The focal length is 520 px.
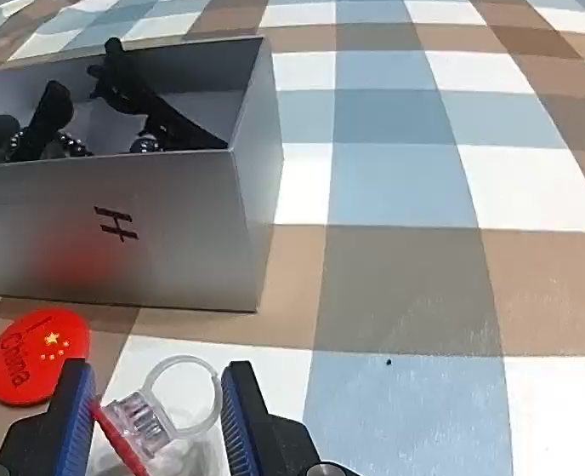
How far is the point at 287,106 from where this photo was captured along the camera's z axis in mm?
298

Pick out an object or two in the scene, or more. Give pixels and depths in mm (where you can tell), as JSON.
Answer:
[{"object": "red tag", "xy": [160, 410]}, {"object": "box", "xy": [60, 235], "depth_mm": 166}, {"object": "plaid cloth", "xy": [486, 193], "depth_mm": 225}]

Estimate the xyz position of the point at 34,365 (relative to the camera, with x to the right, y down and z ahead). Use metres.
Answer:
(-0.085, 0.044, 0.158)

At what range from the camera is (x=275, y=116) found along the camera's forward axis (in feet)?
0.735

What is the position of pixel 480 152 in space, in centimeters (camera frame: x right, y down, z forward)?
(9.6, -4.1, 24.8)

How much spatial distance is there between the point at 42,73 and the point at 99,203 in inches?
4.59

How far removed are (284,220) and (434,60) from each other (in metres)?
0.192

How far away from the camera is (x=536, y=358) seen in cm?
15.9

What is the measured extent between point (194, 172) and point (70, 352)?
0.248ft

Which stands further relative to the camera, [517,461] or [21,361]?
[21,361]

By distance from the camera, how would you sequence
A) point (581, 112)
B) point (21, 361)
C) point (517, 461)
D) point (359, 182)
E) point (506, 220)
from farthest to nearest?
point (581, 112) > point (359, 182) > point (506, 220) > point (21, 361) > point (517, 461)

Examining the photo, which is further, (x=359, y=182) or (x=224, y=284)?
(x=359, y=182)

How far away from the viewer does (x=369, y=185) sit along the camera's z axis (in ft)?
0.769

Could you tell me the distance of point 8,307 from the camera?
0.188 metres

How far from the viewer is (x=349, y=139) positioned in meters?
0.264

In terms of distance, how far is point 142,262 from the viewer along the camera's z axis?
17.1 centimetres

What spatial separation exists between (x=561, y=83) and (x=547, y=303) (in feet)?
0.651

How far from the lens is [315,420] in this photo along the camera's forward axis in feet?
0.488
